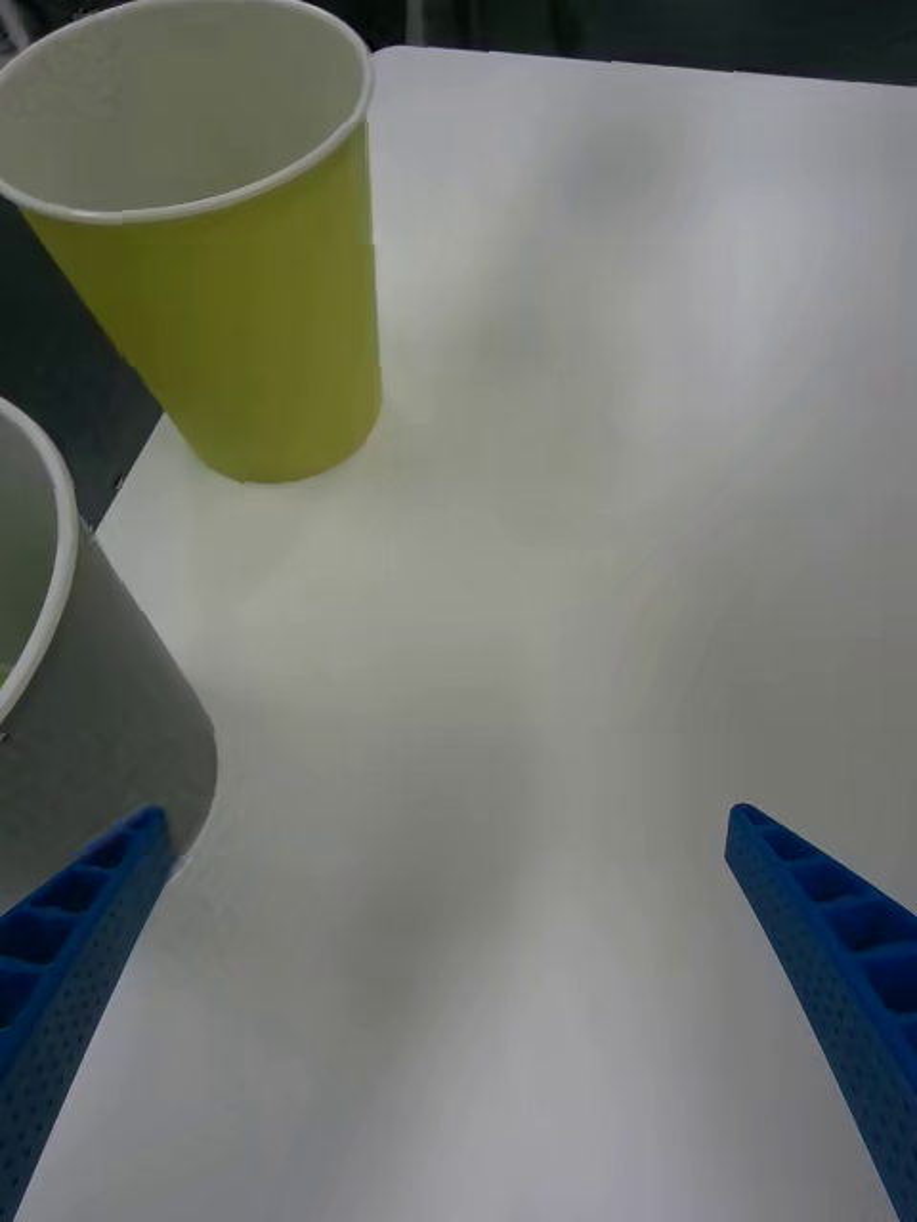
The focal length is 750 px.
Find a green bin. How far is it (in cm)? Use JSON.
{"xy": [268, 304], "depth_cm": 40.4}
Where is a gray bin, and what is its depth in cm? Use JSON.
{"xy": [96, 745], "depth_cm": 29.2}
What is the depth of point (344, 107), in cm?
42.8
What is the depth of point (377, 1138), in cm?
35.8
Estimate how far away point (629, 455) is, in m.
0.545
